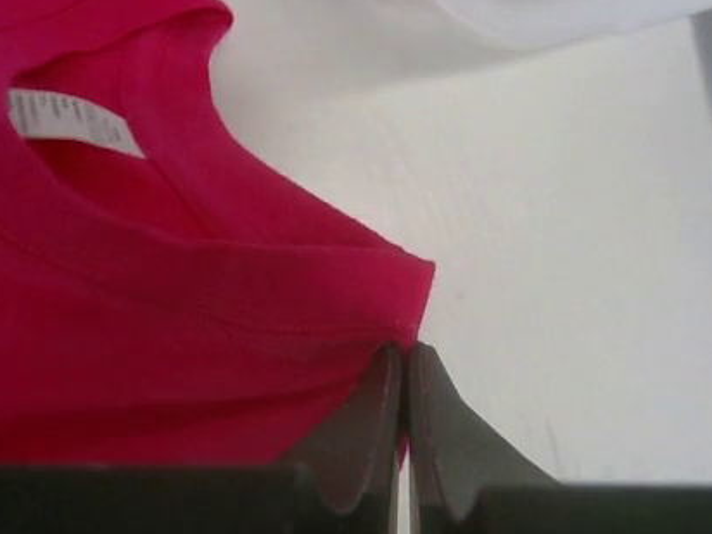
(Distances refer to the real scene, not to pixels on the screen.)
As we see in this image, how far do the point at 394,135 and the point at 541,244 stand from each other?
0.288ft

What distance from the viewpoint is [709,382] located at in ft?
1.145

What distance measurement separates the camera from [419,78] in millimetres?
294

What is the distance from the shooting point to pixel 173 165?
0.790 feet

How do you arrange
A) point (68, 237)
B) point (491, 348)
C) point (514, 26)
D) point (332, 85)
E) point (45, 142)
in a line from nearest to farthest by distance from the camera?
point (514, 26)
point (68, 237)
point (45, 142)
point (332, 85)
point (491, 348)

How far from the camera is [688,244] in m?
0.341

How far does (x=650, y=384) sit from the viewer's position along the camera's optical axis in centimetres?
33.7

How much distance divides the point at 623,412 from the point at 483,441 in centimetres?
27.5

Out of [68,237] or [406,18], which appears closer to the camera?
[68,237]

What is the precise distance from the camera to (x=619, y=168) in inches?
12.85

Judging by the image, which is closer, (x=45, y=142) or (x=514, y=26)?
(x=514, y=26)

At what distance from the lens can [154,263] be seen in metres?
0.209

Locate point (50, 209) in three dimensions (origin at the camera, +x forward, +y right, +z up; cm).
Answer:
(21.4, -9.3, 1.7)

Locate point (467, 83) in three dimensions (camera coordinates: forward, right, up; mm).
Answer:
(301, 50, 82)

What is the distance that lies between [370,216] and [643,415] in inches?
7.06

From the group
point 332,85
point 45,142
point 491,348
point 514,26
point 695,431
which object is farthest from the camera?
point 695,431

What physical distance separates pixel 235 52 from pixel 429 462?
0.719 feet

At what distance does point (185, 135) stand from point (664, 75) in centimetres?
24.0

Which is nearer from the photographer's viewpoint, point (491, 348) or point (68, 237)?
point (68, 237)

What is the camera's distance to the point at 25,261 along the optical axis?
0.213 metres

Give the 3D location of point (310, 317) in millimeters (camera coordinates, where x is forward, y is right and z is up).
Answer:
(195, -13, -14)

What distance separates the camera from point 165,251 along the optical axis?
208mm

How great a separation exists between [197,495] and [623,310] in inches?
12.94
